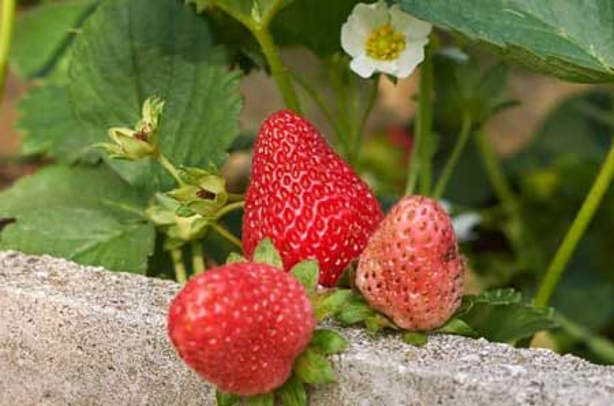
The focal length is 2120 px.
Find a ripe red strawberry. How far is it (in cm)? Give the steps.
Position in the image: (306, 198)
Opposite edges: (265, 122), (343, 268)
Apparent size = sqrt((343 - 265)^2 + (268 - 122)^2) = 166 px
True size: about 4.3 cm
Depth = focal length * true size / apparent size = 2120 * 4.3 / 166 = 54.9 cm
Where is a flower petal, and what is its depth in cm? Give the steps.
Position in the image: (408, 23)
Opposite edges: (390, 12), (427, 34)
Apparent size = sqrt((427 - 390)^2 + (34 - 12)^2) = 43 px
True size: about 1.2 cm
Depth = focal length * true size / apparent size = 2120 * 1.2 / 43 = 59.2 cm
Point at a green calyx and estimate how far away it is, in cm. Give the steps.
Position in the image: (137, 136)
Opposite edges: (113, 157), (163, 101)
Apparent size = sqrt((163 - 113)^2 + (157 - 101)^2) = 75 px
True size: about 2.0 cm
Depth = focal length * true size / apparent size = 2120 * 2.0 / 75 = 56.5 cm
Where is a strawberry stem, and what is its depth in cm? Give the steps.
Position in the image: (422, 133)
Opposite edges: (420, 192), (429, 45)
Apparent size = sqrt((429 - 420)^2 + (192 - 45)^2) = 147 px
True size: about 4.5 cm
Depth = focal length * true size / apparent size = 2120 * 4.5 / 147 = 64.9 cm
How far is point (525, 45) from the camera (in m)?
0.564
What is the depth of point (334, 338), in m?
0.523
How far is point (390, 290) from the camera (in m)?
0.527
